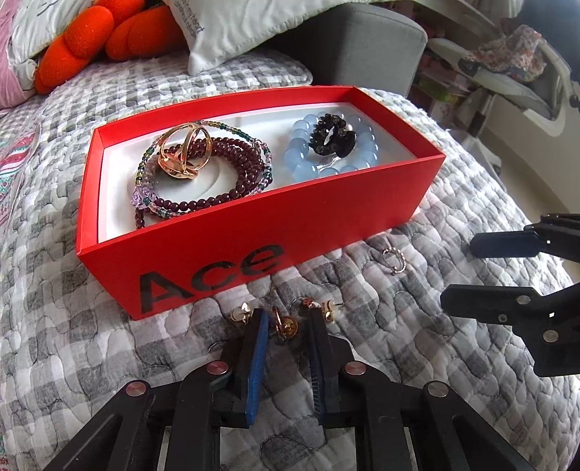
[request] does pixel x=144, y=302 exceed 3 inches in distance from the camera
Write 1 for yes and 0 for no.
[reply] 1
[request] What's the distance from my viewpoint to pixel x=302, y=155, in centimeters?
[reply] The range from the camera to pixel x=302, y=155 is 13.0 centimeters.
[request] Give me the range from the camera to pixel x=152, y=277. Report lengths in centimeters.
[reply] The range from the camera to pixel x=152, y=277 is 9.4 centimeters.
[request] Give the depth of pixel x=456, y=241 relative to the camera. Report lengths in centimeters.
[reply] Pixel x=456, y=241 appears at a camera distance of 16.8 centimeters.
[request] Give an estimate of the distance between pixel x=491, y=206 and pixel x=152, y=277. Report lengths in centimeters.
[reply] A straight line from pixel x=491, y=206 to pixel x=152, y=277 would be 28.1 centimeters long.
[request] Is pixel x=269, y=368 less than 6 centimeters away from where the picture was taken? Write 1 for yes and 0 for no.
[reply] 0
